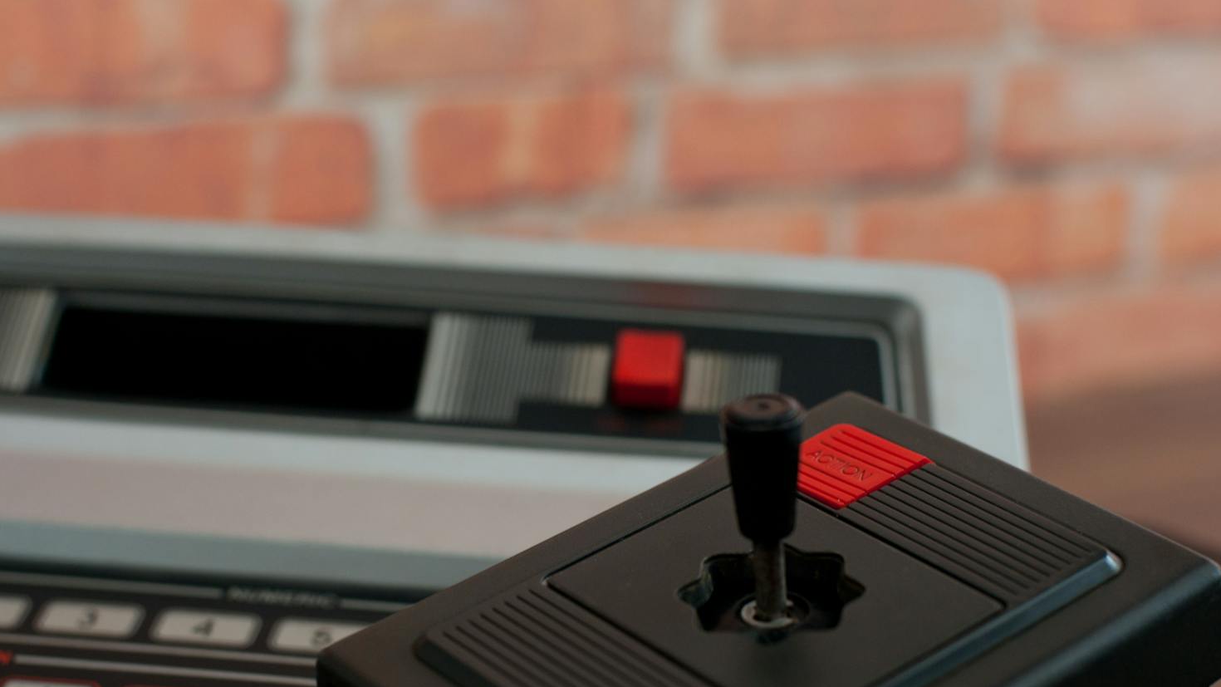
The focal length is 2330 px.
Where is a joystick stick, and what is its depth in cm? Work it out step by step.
Location: (764, 495)
Edges: (761, 395), (769, 629)
Size in the image = sqrt((769 - 761)^2 + (629 - 395)^2) = 234 px
True size: about 3.2 cm
Depth = focal length * true size / size in the image = 2330 * 3.2 / 234 = 31.9 cm
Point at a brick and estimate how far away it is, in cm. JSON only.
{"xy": [115, 173], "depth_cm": 69.1}
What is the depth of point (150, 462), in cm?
43.4
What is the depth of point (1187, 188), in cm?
83.7
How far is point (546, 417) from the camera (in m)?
0.437
